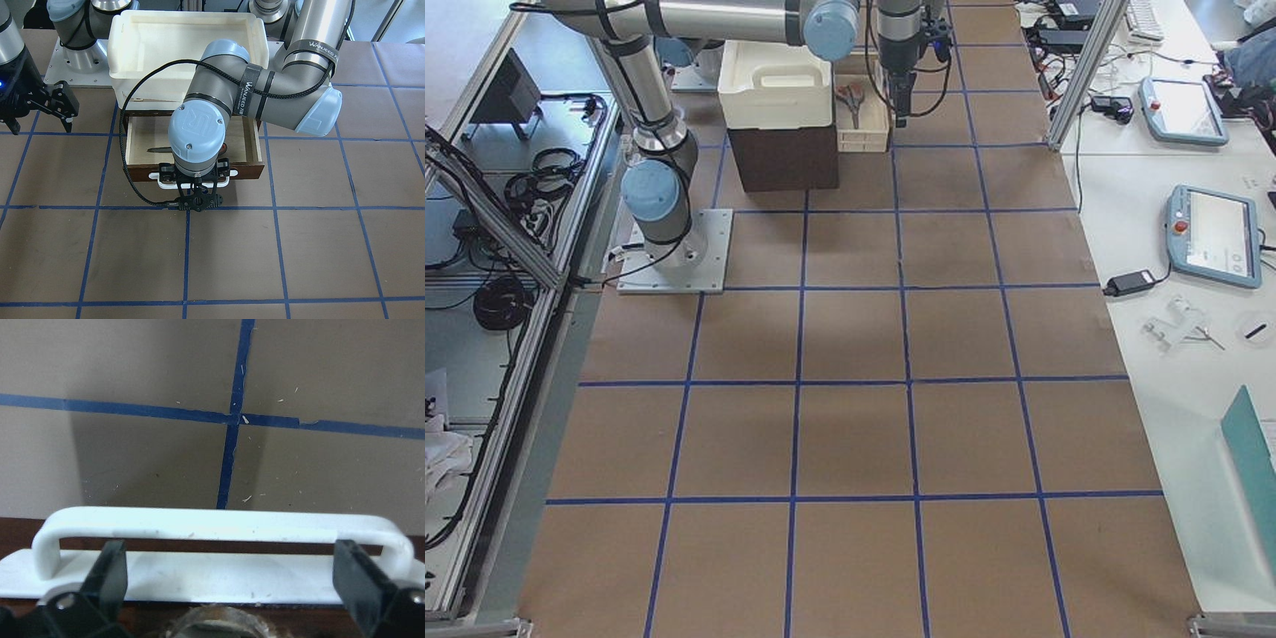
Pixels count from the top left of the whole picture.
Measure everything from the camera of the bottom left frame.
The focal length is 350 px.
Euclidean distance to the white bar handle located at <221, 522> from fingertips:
2.1 cm
